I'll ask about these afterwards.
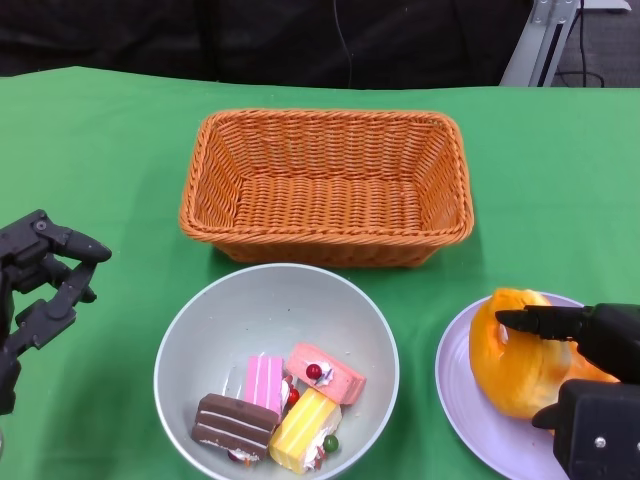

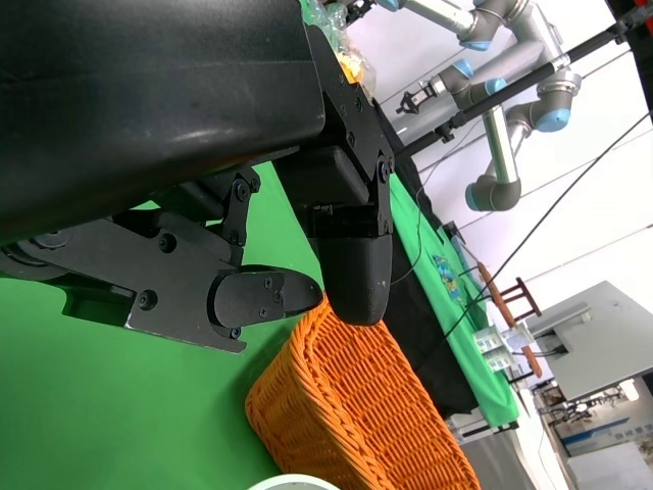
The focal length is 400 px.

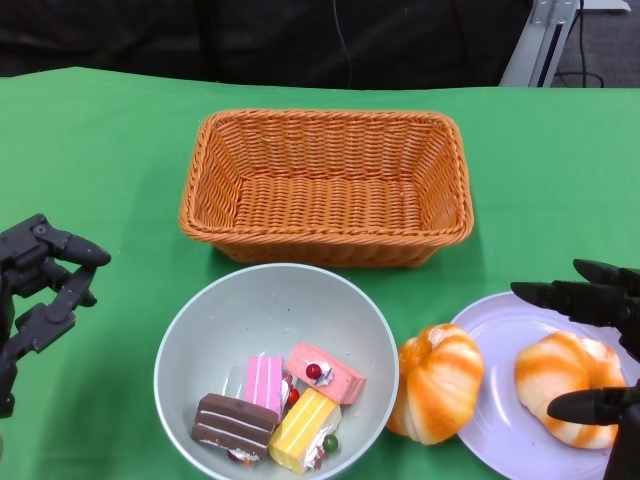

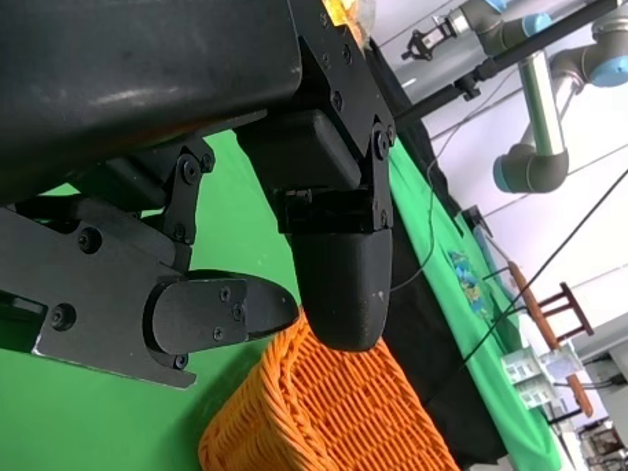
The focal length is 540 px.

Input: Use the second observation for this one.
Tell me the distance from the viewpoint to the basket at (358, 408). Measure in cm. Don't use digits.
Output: Forty-two centimetres.
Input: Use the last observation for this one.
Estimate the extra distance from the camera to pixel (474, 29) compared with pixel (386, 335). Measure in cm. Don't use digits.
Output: Thirty-eight centimetres.
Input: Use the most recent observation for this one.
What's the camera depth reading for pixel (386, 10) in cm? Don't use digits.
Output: One hundred sixty-two centimetres.
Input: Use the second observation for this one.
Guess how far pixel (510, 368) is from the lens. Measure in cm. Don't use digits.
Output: One hundred one centimetres.
